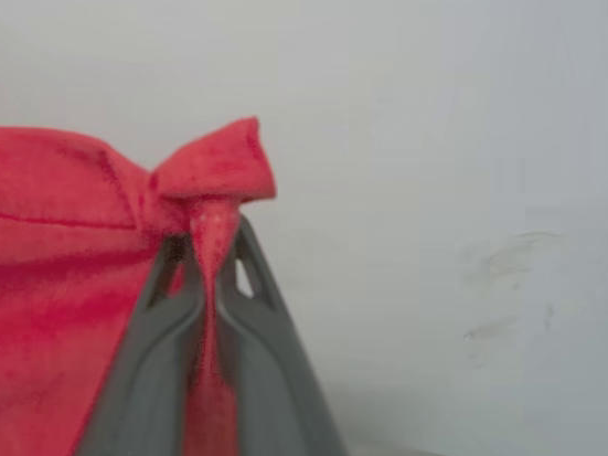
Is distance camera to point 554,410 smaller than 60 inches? Yes.
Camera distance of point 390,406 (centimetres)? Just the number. 62.4
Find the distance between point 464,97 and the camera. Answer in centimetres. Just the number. 41.9
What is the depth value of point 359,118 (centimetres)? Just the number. 41.4
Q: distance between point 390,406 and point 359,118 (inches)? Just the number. 13.8
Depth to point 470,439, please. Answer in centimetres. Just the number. 68.5
